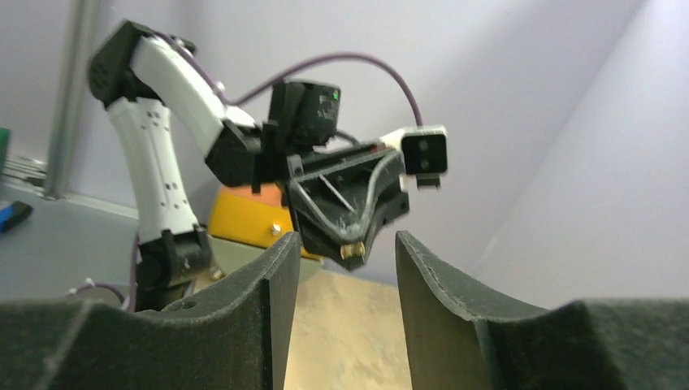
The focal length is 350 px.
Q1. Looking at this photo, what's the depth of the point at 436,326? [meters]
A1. It's about 0.079 m away.

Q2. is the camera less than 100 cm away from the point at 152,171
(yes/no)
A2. Yes

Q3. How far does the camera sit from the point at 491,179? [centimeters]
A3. That's 91.8 cm.

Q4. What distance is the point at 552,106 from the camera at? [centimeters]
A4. Approximately 86.9 cm.

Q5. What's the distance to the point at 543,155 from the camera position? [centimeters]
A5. Roughly 92.4 cm.

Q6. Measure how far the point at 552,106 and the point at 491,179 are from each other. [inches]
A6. 9.0 in

